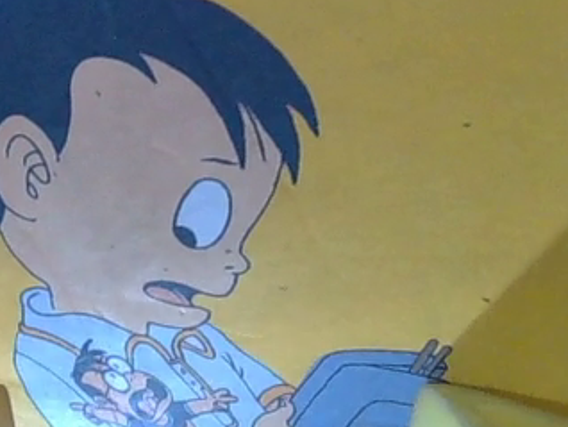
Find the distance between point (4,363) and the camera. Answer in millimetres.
115 mm, roughly.

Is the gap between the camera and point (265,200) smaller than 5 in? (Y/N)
Y

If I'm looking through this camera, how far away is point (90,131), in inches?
Somewhere near 3.5 in.

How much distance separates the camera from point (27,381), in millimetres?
Estimated at 116 mm.

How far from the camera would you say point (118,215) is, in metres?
Depth: 0.096 m.

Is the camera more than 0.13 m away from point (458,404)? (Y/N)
N

